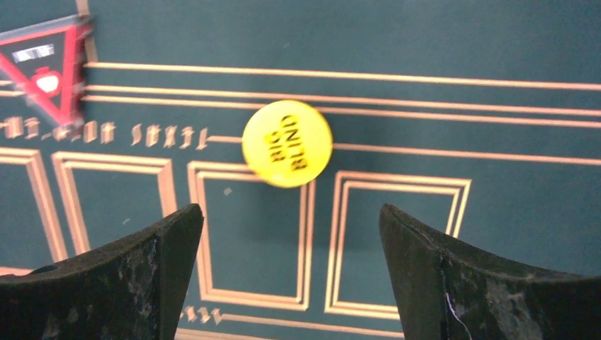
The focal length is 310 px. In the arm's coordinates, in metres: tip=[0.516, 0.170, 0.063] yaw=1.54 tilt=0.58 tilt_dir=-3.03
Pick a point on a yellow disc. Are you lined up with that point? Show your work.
Yellow disc: at (286, 136)
Going straight down, the gripper lands at: (299, 185)
Offset right in the image ≈ -0.007 m
Offset up in the image ≈ 0.030 m
Image right, in the arm's axes = (cos(yaw), sin(yaw)) = (cos(1.54), sin(1.54)) = (0.031, 1.000)
Image up, in the arm's axes = (-sin(yaw), cos(yaw)) = (-1.000, 0.031)
Move = offset right × image right + offset up × image up = -0.007 × (0.031, 1.000) + 0.030 × (-1.000, 0.031) = (-0.030, -0.006) m
New position = tip + move = (0.516, 0.170) + (-0.030, -0.006) = (0.486, 0.164) m
Length of the move = √((-0.030)² + (-0.006)²) = 0.031 m
Lined up (within 0.02 m)? 0.031 ≥ 0.02, so no
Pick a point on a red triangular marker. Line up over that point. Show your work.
Red triangular marker: at (42, 58)
Going straight down, the gripper lands at: (299, 185)
Offset right in the image ≈ -0.146 m
Offset up in the image ≈ 0.074 m
Image right, in the arm's axes = (cos(yaw), sin(yaw)) = (cos(1.54), sin(1.54)) = (0.031, 1.000)
Image up, in the arm's axes = (-sin(yaw), cos(yaw)) = (-1.000, 0.031)
Move = offset right × image right + offset up × image up = -0.146 × (0.031, 1.000) + 0.074 × (-1.000, 0.031) = (-0.079, -0.144) m
New position = tip + move = (0.516, 0.170) + (-0.079, -0.144) = (0.437, 0.026) m
Length of the move = √((-0.079)² + (-0.144)²) = 0.164 m
Lined up to begin with (within 0.02 m)? 0.164 ≥ 0.02, so no
